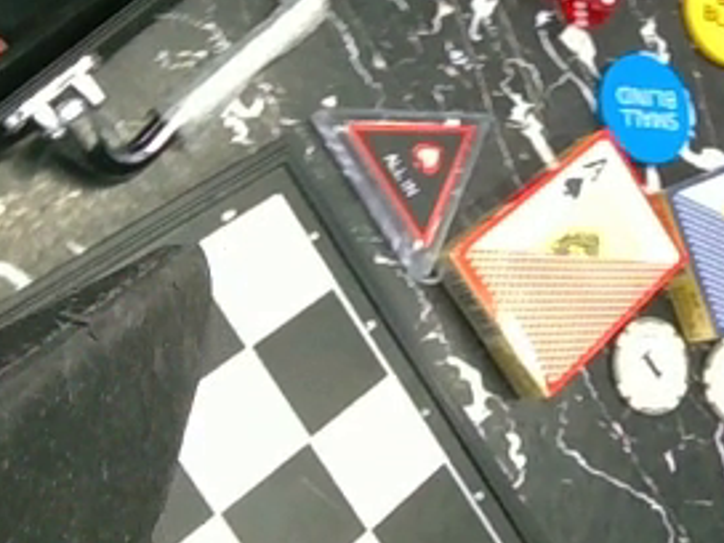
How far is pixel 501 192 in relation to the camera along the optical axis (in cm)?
41.2

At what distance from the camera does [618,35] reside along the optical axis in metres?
0.449

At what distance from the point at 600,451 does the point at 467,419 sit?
0.244 ft

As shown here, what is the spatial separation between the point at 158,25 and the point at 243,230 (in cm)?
8.0

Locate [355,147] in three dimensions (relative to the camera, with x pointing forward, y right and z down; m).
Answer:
(0.380, -0.002, -0.045)

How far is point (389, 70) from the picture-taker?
0.399 metres

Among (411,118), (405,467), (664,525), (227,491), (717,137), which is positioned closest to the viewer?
(227,491)

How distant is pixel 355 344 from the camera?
0.357m

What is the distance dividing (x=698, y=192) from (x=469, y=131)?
107 mm

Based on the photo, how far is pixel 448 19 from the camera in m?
0.413

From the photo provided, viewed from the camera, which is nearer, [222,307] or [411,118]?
[222,307]

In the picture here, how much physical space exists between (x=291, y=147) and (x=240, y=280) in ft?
0.158

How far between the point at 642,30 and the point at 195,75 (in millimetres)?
208

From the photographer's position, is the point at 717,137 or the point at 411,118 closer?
the point at 411,118

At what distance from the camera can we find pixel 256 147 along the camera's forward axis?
372 millimetres

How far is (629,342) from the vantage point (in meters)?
0.424

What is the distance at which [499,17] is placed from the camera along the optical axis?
423 mm

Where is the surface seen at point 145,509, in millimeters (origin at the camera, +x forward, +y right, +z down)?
(136, -26, 28)

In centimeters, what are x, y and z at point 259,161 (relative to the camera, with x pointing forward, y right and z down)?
(35.2, -3.3, -3.7)

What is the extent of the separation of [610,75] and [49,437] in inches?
14.57

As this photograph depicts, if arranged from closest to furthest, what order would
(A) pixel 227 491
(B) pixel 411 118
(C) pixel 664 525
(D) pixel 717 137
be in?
1. (A) pixel 227 491
2. (B) pixel 411 118
3. (C) pixel 664 525
4. (D) pixel 717 137

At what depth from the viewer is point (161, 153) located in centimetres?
35.5

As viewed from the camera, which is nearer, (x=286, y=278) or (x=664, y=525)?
(x=286, y=278)
